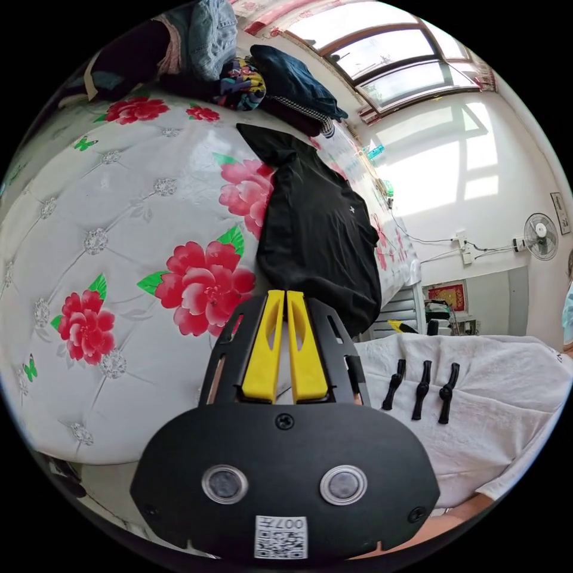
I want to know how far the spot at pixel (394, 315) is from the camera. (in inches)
64.3 in.
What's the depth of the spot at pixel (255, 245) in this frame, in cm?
25.8 cm.
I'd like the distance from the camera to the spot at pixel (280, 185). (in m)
0.314 m.
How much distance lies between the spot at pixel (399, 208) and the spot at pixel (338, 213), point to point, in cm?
156.6 cm.
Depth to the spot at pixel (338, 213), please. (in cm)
46.7 cm.
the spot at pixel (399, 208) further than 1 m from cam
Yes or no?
Yes.
